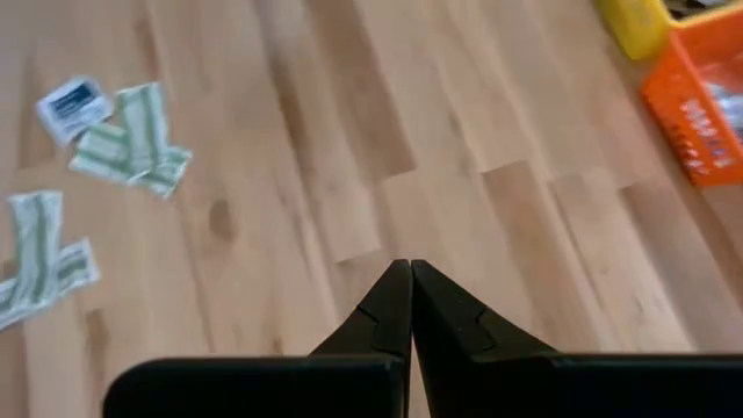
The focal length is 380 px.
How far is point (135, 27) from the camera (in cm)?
32.6
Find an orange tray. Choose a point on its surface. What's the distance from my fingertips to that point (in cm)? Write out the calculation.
Where the fingertips would meet: at (411, 274), depth ~ 10.9 cm
Orange tray: at (675, 92), depth ~ 26.0 cm
Ahead = object depth - fingertip depth = 26.0 - 10.9 = 15.1 cm
Right of the fingertips ~ 19.8 cm
Down from the fingertips ~ -10.0 cm
Distance = sqrt(ahead**2 + right**2 + down**2) = sqrt(15.1**2 + 19.8**2 + (-10.0)**2) = 26.8 cm
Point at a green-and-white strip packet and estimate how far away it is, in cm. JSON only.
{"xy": [78, 273], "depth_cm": 27.9}
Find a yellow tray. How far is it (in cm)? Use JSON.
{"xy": [641, 21], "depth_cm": 26.9}
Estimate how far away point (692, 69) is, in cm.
24.0
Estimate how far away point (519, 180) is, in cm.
28.4
